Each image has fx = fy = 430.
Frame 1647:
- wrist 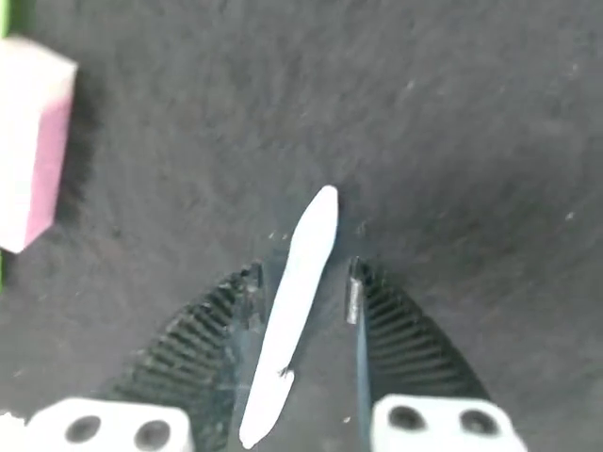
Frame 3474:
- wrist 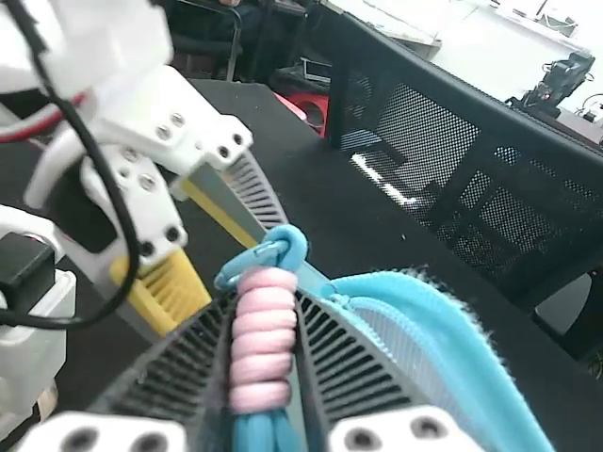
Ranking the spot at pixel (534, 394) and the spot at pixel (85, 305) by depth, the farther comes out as the spot at pixel (534, 394).
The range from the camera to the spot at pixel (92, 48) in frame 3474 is 12.1 centimeters.
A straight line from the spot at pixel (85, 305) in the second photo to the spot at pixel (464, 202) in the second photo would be 48.5 centimeters long.
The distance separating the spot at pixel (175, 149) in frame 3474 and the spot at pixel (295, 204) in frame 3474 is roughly 38.5 centimeters.
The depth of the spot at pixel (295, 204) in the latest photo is 53.4 centimeters.
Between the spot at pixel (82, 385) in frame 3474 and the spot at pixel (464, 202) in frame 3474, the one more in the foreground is the spot at pixel (82, 385) in frame 3474.
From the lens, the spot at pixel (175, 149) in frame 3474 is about 15.1 centimeters away.
